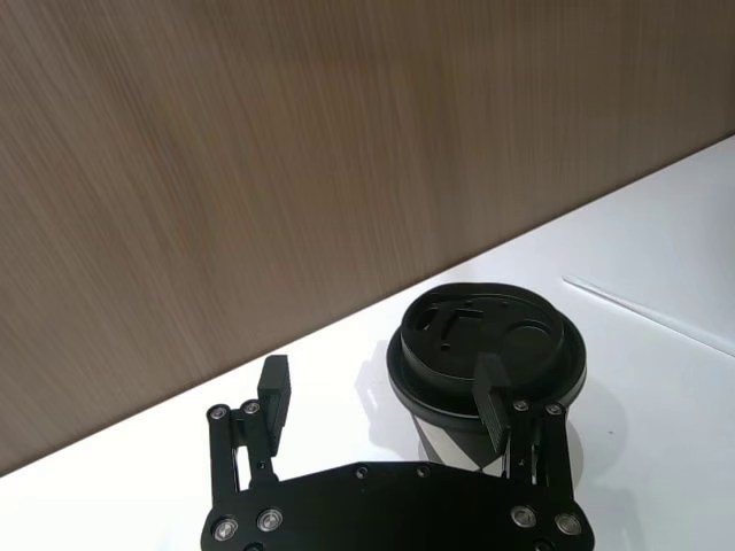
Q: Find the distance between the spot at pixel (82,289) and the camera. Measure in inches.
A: About 12.4 inches.
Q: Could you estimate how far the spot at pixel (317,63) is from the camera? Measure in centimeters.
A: The spot at pixel (317,63) sits about 32.9 centimeters away.
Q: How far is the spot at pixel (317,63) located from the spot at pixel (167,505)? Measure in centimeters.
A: roughly 31.8 centimeters
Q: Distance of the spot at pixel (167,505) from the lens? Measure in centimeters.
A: It's roughly 28.6 centimeters from the lens.
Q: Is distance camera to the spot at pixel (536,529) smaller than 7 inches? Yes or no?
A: Yes
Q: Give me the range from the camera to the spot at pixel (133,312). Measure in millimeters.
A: Approximately 335 millimeters.
